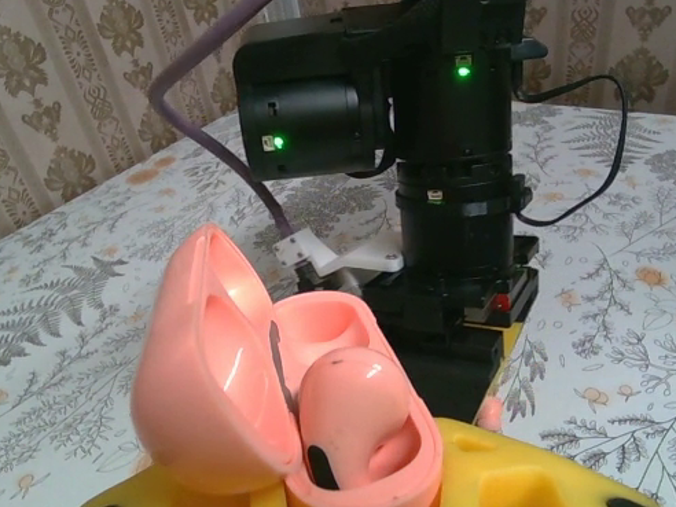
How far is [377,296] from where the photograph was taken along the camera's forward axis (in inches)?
10.20

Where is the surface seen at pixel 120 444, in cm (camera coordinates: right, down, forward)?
(-13.7, 12.1, 34.2)

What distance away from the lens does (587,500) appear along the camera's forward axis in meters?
0.061

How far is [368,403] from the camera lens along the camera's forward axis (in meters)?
0.067

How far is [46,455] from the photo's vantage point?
34.4 cm

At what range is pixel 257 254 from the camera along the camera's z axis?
0.493m

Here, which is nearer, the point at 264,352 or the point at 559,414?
the point at 264,352

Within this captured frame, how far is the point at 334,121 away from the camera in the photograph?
233 millimetres

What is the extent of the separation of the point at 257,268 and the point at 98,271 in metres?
0.160

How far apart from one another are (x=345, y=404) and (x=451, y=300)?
7.01 inches

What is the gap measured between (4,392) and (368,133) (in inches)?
13.39

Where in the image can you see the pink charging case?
(232,399)

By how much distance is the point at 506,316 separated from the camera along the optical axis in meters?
0.247

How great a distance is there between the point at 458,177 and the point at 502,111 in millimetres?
35

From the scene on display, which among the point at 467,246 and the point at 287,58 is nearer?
the point at 287,58

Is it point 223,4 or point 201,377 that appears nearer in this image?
point 201,377

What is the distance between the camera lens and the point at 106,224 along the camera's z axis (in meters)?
0.584

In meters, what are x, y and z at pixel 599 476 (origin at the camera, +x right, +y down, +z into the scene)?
(0.033, 0.028, 0.066)
